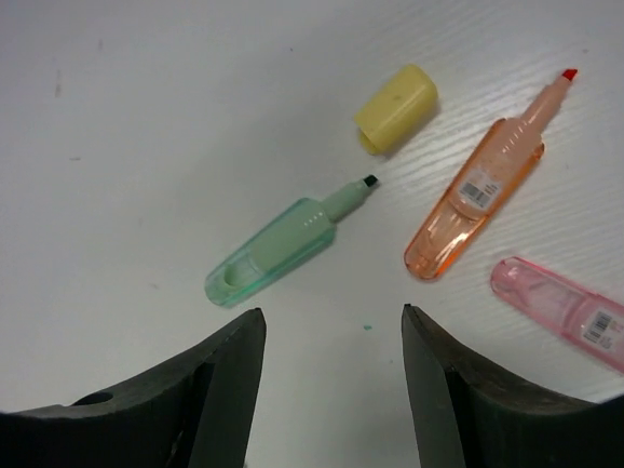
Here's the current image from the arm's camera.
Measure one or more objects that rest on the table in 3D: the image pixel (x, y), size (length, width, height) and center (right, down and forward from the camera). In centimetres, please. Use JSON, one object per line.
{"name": "yellow marker cap", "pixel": [409, 98], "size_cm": [4.4, 2.5, 1.7], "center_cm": [4.3, -5.9, 21.6]}

